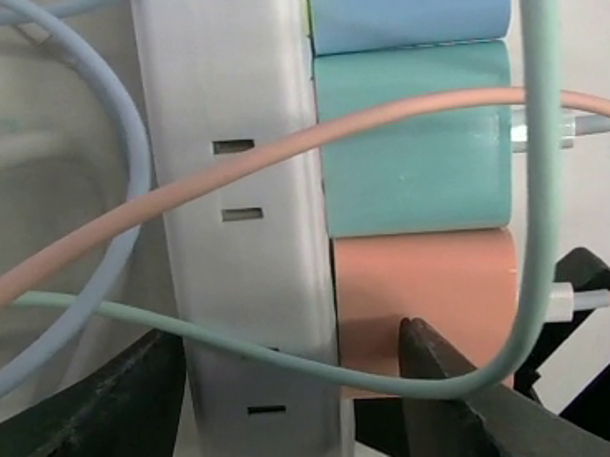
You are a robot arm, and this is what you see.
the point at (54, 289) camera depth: 16.3 cm.
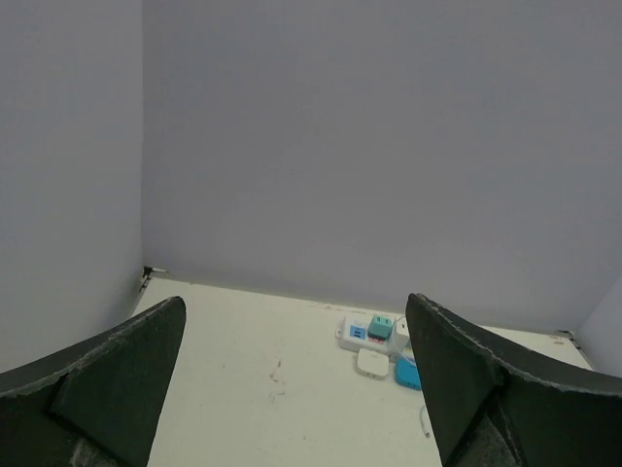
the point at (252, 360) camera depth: 73.6 cm.
